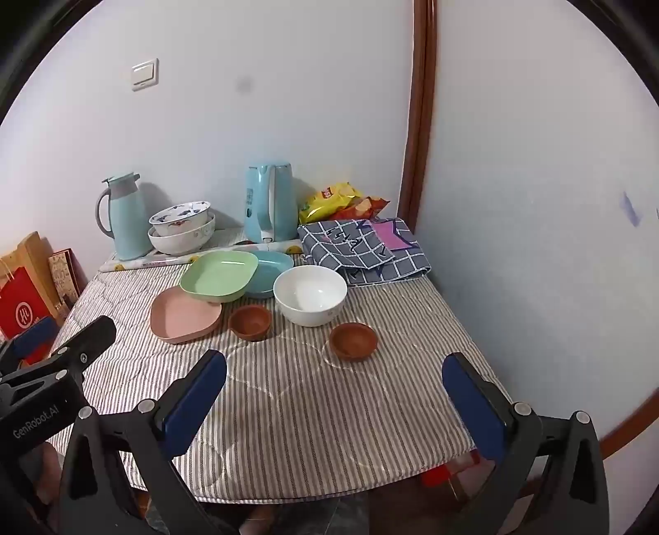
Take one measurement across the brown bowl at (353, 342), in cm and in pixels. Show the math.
Actual span ≈ 7.2 cm
Opposite edges: (329, 342), (377, 342)
Span in pixels = 377 − 329 = 48 px
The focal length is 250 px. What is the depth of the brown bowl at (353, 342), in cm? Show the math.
Depth = focal length × actual span / span in pixels = 250 × 7.2 / 48 = 37.5 cm
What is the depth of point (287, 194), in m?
0.586
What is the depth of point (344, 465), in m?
0.243
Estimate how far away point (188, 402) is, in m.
0.071
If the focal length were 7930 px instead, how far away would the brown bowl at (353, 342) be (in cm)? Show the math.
Depth = focal length × actual span / span in pixels = 7930 × 7.2 / 48 = 1189.5 cm
